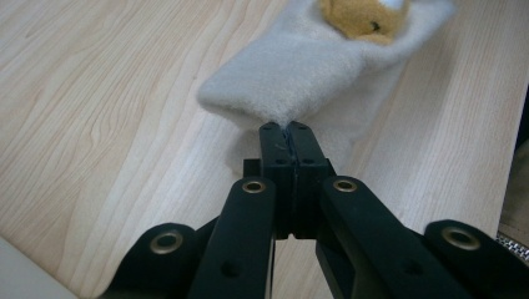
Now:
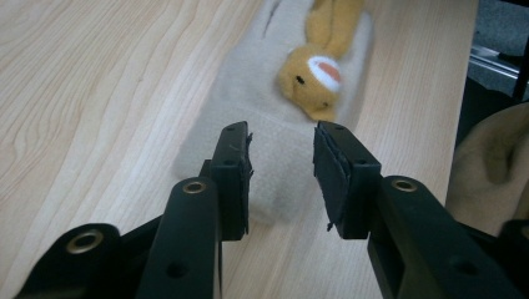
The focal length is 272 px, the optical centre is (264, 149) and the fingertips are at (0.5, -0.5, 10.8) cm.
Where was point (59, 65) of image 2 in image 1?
[126, 66]
